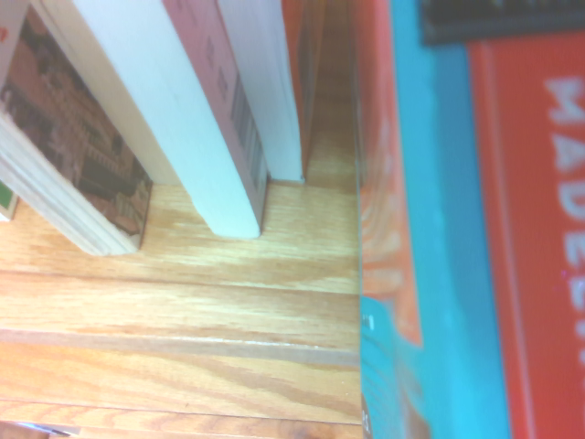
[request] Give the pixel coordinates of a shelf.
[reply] <228, 302>
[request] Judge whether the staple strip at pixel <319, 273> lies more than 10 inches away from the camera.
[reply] This photo doesn't show any staple strip.
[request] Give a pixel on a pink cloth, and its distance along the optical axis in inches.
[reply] I can't spot any pink cloth.
